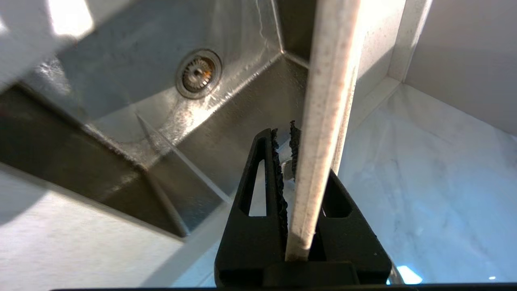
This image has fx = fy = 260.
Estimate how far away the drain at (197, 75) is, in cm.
58.2
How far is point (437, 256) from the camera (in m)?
0.50
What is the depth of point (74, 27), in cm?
19.4
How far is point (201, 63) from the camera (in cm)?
56.2
